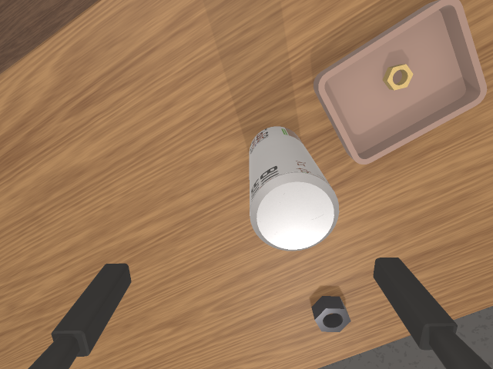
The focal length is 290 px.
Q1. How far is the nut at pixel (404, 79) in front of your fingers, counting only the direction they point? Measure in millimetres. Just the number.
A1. 182

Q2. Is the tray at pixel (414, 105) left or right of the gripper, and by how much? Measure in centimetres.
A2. right by 15.5

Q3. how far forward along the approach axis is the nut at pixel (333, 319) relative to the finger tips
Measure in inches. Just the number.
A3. 7.9

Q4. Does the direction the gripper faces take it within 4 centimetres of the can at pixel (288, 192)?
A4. yes

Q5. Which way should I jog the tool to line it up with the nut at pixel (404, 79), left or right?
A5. right

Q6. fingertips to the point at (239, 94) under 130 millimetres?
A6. no

